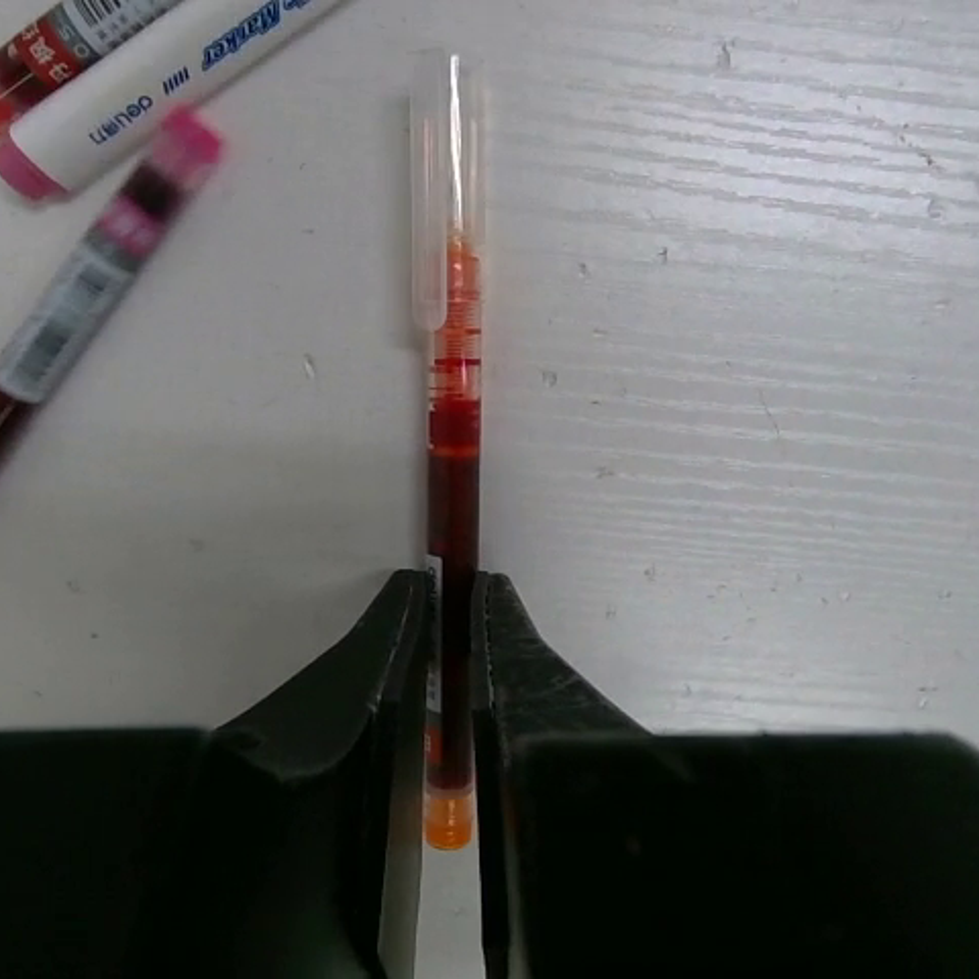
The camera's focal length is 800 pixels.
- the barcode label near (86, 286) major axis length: 1.2 inches
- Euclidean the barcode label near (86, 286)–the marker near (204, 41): 1.8 inches
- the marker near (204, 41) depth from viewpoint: 5.2 inches
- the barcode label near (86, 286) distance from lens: 5.6 inches
